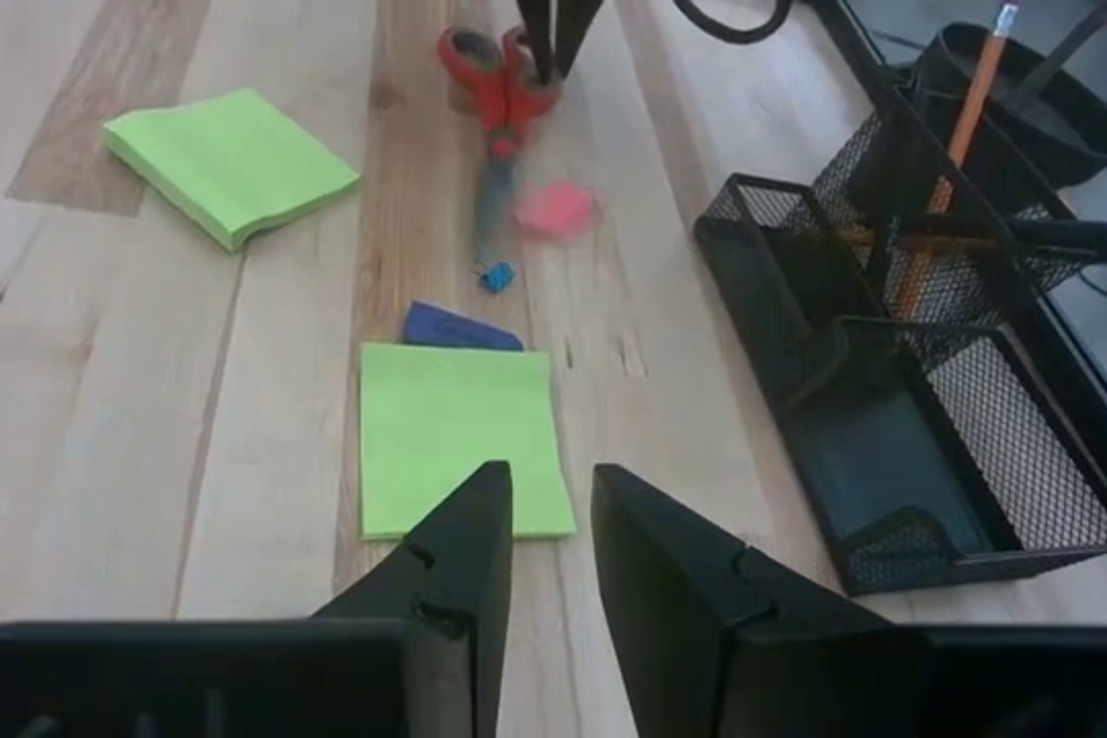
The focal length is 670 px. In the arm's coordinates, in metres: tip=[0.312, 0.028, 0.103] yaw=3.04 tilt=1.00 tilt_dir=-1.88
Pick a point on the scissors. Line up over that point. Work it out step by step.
Scissors: at (493, 70)
Going straight down, the gripper lands at: (410, 646)
Gap right in the picture ≈ 0.024 m
Gap up in the picture ≈ 0.311 m
Picture right, in the arm's axes = (cos(yaw), sin(yaw)) = (cos(3.04), sin(3.04)) = (-0.995, 0.101)
Picture up, in the arm's axes = (-sin(yaw), cos(yaw)) = (-0.101, -0.995)
Move = gap right · picture right + gap up · picture up = 0.024 · (-0.995, 0.101) + 0.311 · (-0.101, -0.995) = (-0.055, -0.307) m
New position = tip + move = (0.312, 0.028) + (-0.055, -0.307) = (0.257, -0.279) m
Length of the move = √((-0.055)² + (-0.307)²) = 0.312 m
Lined up before moving (within 0.02 m)? 0.312 ≥ 0.02, so no
